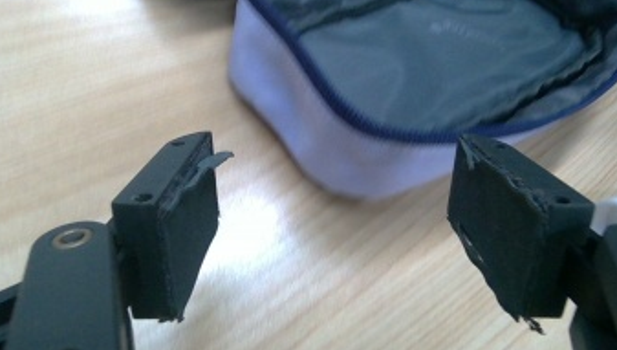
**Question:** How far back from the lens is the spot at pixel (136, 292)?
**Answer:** 6.6 cm.

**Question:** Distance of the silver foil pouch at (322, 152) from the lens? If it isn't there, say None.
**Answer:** None

